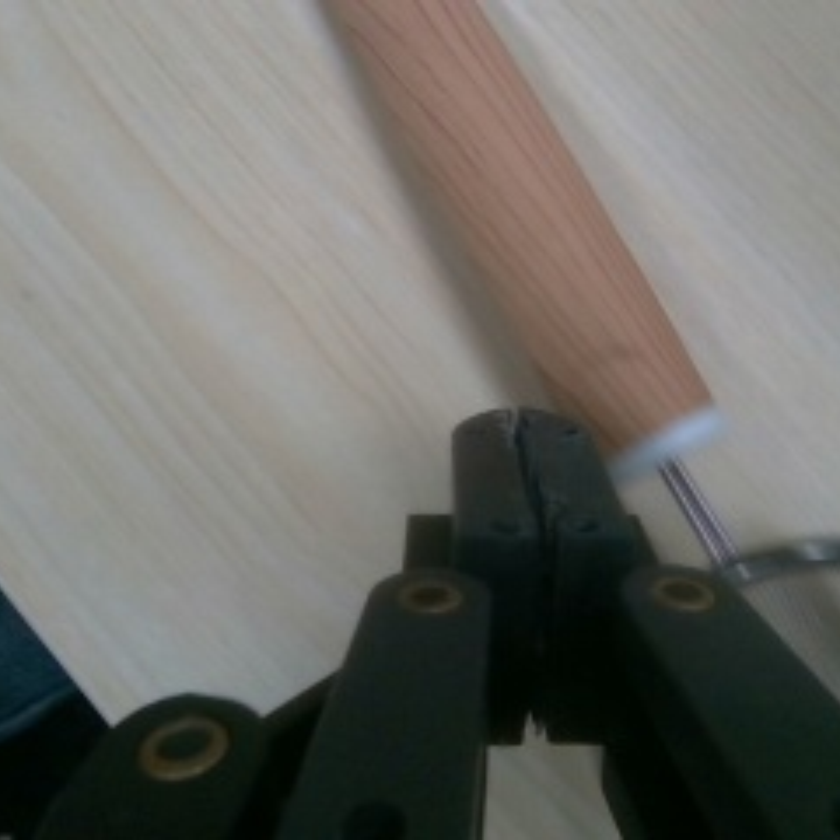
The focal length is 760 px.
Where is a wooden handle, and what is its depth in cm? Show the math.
Pixel: (554, 260)
Edge pixels: (467, 243), (582, 176)
Apparent size = √((582 - 467)² + (243 - 176)²) = 133 px
True size ≈ 2.2 cm
Depth = focal length · true size / apparent size = 760 · 2.2 / 133 = 12.6 cm
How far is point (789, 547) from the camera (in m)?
0.136
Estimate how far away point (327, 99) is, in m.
0.141
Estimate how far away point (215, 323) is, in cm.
14.1
